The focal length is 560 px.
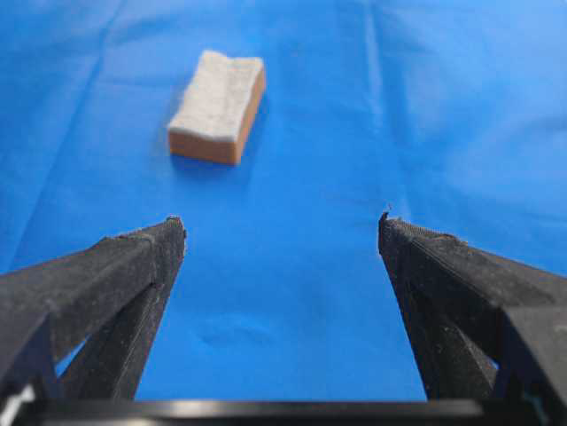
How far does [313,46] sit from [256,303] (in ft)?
0.980

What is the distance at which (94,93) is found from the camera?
0.503 metres

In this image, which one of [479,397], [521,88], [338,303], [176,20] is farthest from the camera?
[176,20]

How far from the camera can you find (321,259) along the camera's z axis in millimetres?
397

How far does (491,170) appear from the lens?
0.451 meters

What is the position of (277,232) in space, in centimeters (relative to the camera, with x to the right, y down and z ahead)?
(0.3, 1.7, 41.1)

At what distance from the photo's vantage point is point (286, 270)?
0.391 meters

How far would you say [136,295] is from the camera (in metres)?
0.135

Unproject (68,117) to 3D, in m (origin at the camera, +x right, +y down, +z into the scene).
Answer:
(-0.175, -0.078, 0.481)

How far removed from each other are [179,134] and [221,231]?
8.7 centimetres

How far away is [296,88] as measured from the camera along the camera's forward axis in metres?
0.518

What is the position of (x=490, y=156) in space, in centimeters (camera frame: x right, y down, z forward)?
(17.7, -4.3, 46.2)

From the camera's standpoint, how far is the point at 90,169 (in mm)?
443

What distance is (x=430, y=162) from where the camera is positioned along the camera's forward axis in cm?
45.7

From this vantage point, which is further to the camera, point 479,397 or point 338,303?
point 338,303

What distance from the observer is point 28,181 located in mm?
431

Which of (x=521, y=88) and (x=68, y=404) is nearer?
(x=68, y=404)

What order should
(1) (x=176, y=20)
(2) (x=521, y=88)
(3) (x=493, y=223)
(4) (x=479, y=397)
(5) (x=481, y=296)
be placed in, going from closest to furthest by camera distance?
(5) (x=481, y=296) < (4) (x=479, y=397) < (3) (x=493, y=223) < (2) (x=521, y=88) < (1) (x=176, y=20)

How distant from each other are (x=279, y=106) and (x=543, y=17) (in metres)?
0.344

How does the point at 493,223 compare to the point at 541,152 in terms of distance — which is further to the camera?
the point at 541,152

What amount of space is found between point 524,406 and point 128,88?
1.572ft

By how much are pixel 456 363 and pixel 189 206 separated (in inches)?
12.54

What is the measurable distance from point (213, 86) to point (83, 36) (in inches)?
6.95
